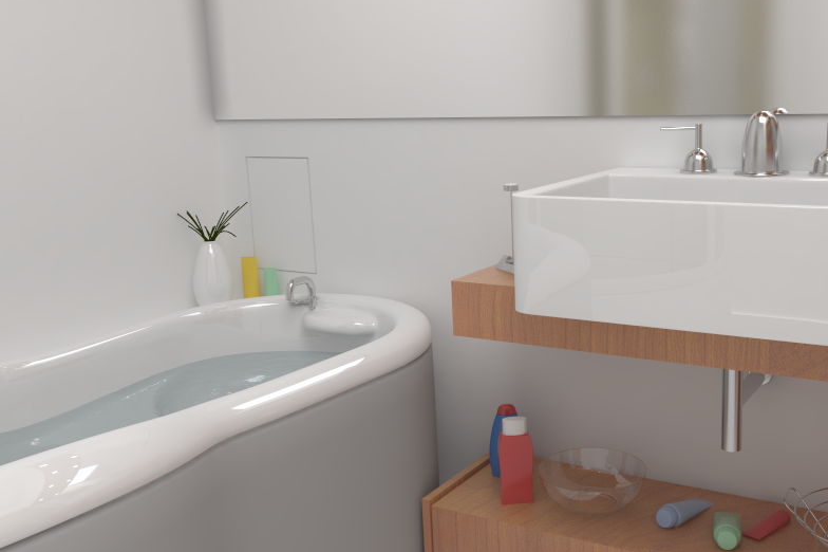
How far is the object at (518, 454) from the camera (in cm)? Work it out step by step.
Edges: (513, 416), (518, 503)
Physical span ≈ 20.3 cm
Apparent span = √((518 − 513)² + (503 − 416)²) = 87 px
Focal length ≈ 940 px
Distance from the camera = focal length × physical span ÷ apparent span = 940 × 20.3 ÷ 87 = 219.3 cm
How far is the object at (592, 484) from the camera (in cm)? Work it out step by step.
Edges: (539, 474), (645, 474)
Physical span ≈ 24.3 cm
Apparent span = 645 − 539 = 106 px
Distance from the camera = focal length × physical span ÷ apparent span = 940 × 24.3 ÷ 106 = 215.5 cm
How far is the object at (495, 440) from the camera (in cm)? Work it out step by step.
Edges: (510, 403), (492, 474)
Physical span ≈ 18.0 cm
Apparent span = √((510 − 492)² + (474 − 403)²) = 73 px
Distance from the camera = focal length × physical span ÷ apparent span = 940 × 18.0 ÷ 73 = 231.8 cm
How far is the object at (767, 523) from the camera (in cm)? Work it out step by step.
Edges: (749, 538), (789, 512)
Physical span ≈ 10.3 cm
Apparent span = √((789 − 749)² + (538 − 512)²) = 48 px
Distance from the camera = focal length × physical span ÷ apparent span = 940 × 10.3 ÷ 48 = 201.7 cm
